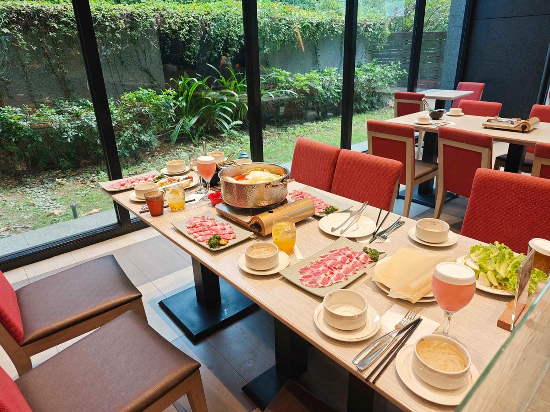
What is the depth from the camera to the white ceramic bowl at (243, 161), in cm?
199.0
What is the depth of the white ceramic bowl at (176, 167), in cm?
200.5
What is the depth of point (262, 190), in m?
1.39
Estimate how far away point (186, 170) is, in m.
2.03
